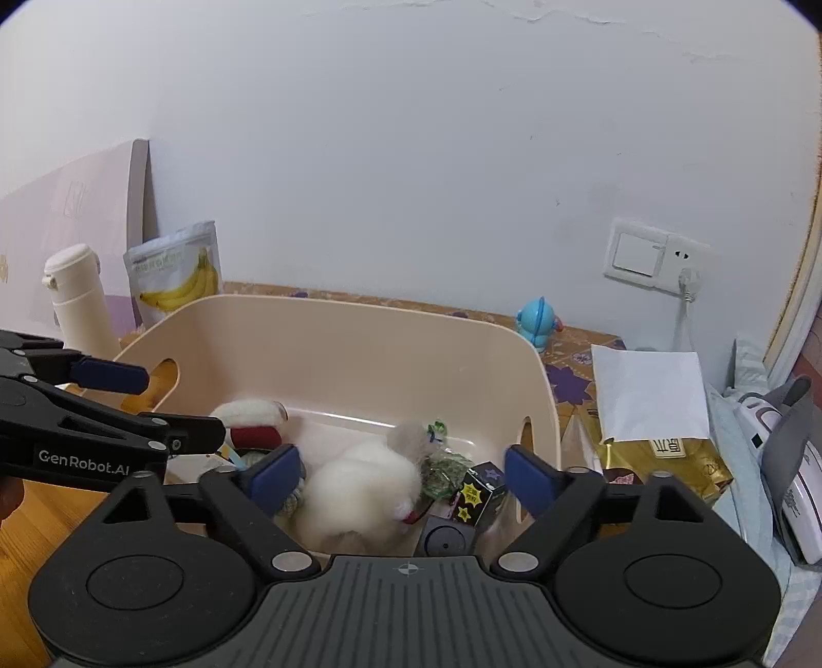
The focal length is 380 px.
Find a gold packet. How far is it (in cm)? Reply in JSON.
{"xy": [692, 460], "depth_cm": 23.4}
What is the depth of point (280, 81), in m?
0.424
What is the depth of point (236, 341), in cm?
33.1
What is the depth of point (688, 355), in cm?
28.2
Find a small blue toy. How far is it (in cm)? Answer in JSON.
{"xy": [538, 321], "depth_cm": 44.7}
